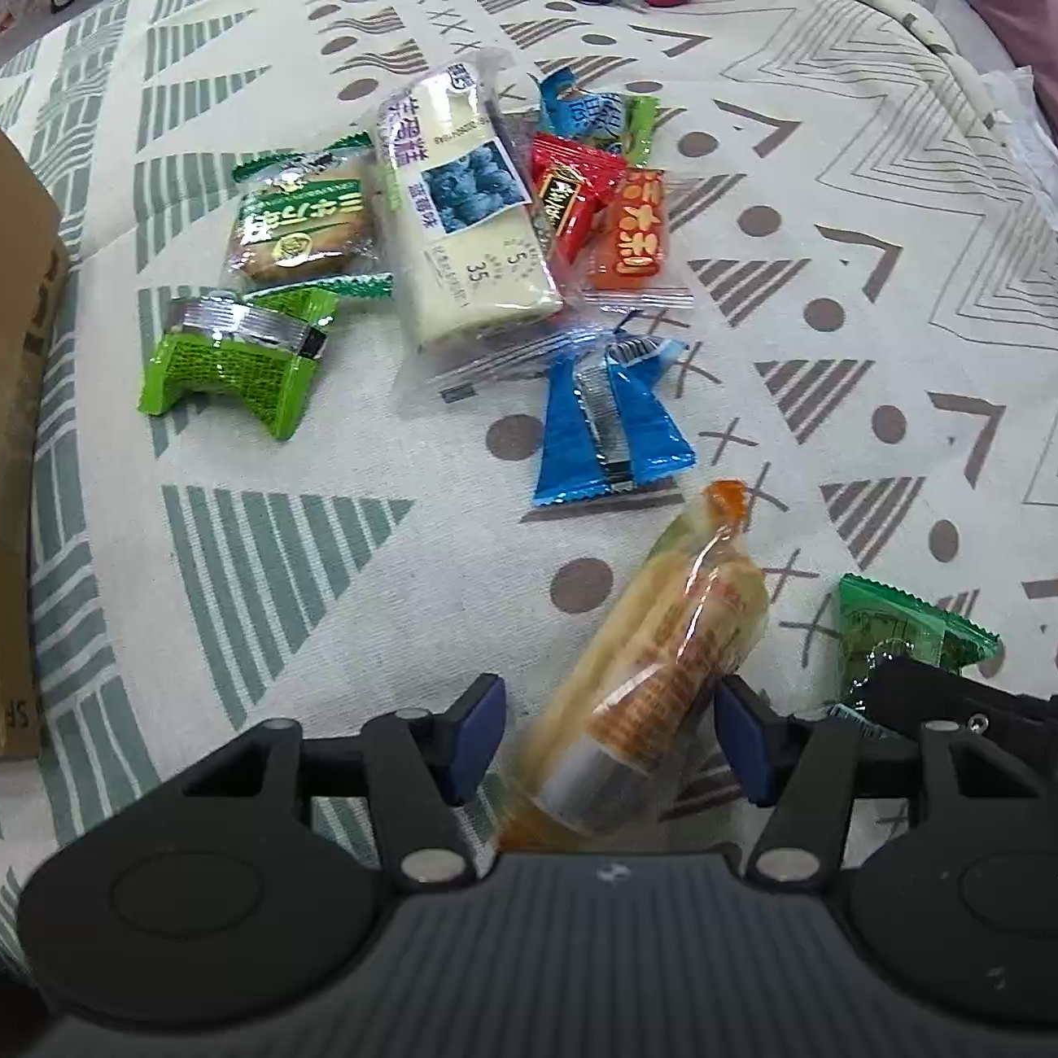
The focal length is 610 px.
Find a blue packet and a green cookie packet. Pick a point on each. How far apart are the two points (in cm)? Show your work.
Blue packet: at (610, 435), depth ≈ 15.4 cm
Green cookie packet: at (253, 351), depth ≈ 13.9 cm
Offset across the image ≈ 10.1 cm
Depth offset = 15.4 − 13.9 = 1.5 cm
Distance = √(offset across the image² + depth offset²) = √(10.1² + 1.5²) = 10.2 cm
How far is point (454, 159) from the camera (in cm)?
15.3
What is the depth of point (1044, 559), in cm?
19.7
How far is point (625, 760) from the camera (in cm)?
12.2
